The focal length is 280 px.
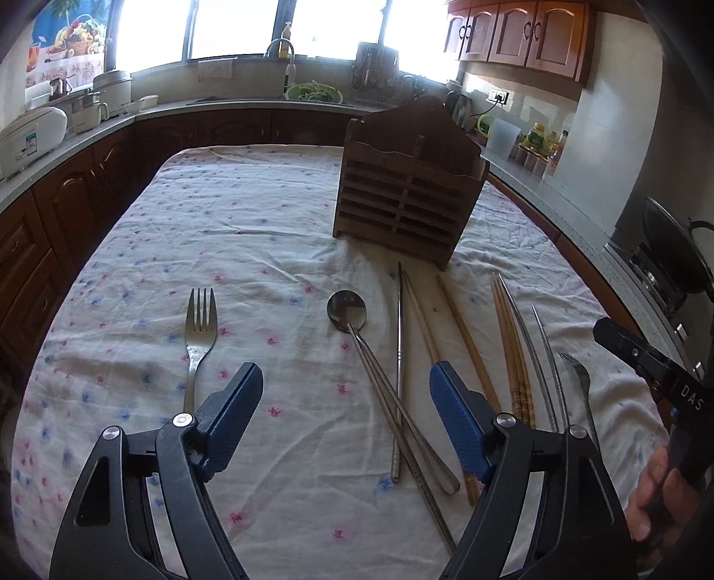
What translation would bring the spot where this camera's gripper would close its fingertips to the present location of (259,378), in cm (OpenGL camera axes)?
(-3.4, 0.0, 2.5)

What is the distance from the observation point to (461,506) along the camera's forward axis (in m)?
0.13

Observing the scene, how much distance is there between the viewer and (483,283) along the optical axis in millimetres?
307

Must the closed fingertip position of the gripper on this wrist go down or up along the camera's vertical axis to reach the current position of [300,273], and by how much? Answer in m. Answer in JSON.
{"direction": "up", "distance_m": 0.054}

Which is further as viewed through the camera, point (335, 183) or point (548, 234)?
point (548, 234)

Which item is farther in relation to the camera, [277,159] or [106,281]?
[277,159]

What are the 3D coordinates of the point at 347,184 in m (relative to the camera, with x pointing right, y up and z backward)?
(0.004, 0.115, -0.278)

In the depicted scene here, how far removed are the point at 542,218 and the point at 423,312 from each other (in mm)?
556

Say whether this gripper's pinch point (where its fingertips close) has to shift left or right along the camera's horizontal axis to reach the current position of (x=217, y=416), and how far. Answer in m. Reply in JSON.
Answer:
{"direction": "left", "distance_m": 0.038}

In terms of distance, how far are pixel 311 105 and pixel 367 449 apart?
126.0cm

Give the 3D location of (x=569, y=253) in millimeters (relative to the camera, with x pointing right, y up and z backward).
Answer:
(519, 91, -470)

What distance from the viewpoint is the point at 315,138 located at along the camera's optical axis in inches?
44.18

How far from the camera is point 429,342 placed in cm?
22.3

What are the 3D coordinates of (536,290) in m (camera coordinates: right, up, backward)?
(0.266, 0.004, -0.313)

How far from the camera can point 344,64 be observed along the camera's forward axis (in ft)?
4.09

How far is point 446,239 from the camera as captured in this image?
285 mm

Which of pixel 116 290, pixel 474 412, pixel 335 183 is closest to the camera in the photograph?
pixel 474 412

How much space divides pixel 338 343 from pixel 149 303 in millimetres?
173

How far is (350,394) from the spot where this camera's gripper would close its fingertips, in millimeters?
63

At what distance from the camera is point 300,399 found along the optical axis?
17.4 centimetres

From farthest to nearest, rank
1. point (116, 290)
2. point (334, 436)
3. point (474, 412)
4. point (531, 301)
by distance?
1. point (531, 301)
2. point (116, 290)
3. point (334, 436)
4. point (474, 412)

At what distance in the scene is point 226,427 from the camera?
0.07 metres

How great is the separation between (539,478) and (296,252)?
1.035ft

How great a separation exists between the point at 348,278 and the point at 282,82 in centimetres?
163.6

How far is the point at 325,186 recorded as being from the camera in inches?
16.57

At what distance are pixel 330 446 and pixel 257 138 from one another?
4.192 feet
